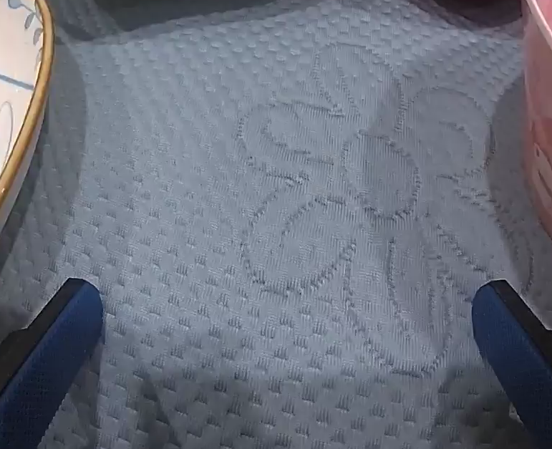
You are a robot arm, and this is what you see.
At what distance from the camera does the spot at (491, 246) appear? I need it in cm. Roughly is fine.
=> 11cm
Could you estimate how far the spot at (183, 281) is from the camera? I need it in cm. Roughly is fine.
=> 11cm
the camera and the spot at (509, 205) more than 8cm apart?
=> yes
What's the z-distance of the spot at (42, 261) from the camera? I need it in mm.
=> 113mm
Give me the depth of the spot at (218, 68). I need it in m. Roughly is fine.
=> 0.14m
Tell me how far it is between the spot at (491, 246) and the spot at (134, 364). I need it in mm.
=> 99mm
